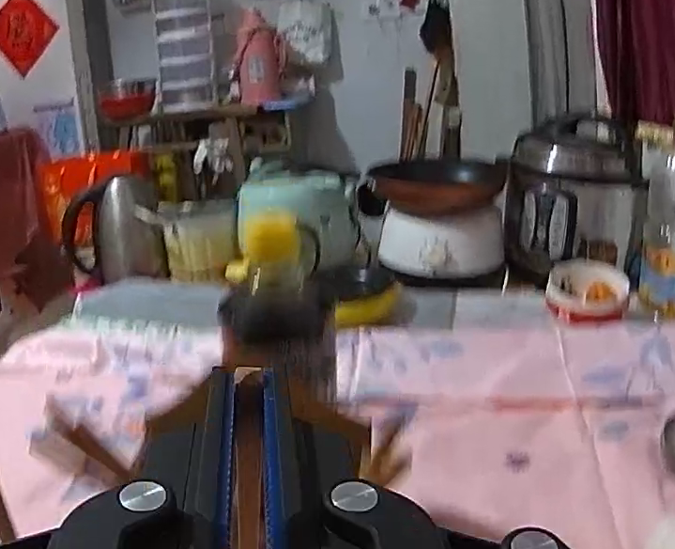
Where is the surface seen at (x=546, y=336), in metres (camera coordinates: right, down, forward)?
(0.267, 0.079, 0.697)

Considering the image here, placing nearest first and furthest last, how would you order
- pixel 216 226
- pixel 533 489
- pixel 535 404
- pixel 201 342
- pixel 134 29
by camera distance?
pixel 533 489 < pixel 535 404 < pixel 201 342 < pixel 216 226 < pixel 134 29

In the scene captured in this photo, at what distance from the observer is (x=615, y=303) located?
0.691 meters

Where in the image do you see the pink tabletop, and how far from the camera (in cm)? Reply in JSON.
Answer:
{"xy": [532, 406], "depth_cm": 57.7}

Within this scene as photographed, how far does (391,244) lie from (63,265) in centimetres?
177.2

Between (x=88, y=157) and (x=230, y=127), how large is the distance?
57.8cm

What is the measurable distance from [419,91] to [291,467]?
247.2 cm

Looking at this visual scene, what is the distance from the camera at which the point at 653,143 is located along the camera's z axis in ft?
2.988

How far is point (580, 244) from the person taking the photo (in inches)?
35.44

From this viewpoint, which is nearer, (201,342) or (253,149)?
(201,342)

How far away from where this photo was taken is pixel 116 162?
2047 millimetres

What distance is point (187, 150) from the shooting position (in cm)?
220.2

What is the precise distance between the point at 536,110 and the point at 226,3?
140.6cm

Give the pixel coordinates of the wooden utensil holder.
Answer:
[190,420]

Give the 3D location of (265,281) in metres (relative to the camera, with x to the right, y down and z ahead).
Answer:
(-0.044, 0.004, 0.351)

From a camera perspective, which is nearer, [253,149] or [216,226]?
[216,226]

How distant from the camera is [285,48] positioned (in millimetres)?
2181

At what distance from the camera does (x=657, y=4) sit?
0.804m

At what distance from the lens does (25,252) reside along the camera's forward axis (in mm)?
2040
